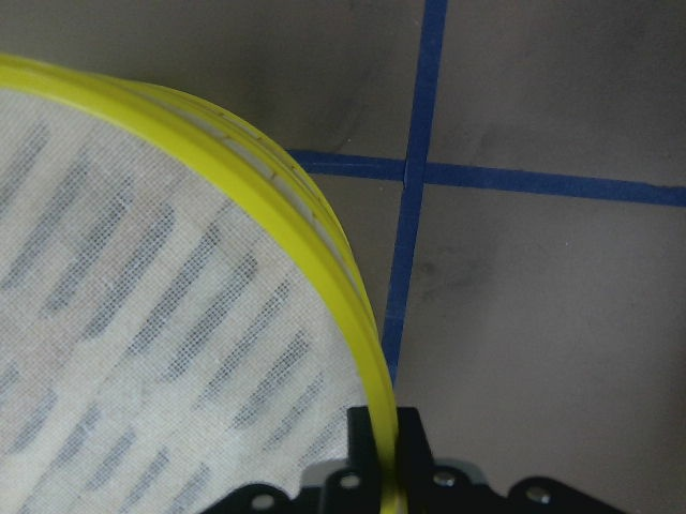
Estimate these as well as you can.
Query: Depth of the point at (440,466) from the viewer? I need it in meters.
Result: Somewhere near 0.117 m.
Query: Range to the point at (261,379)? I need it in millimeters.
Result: It's 160 mm away.
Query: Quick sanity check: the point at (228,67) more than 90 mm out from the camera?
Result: yes
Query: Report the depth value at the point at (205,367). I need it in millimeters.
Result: About 159 mm from the camera.
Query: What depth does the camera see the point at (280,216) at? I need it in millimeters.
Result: The depth is 118 mm.
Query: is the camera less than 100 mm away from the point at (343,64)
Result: no
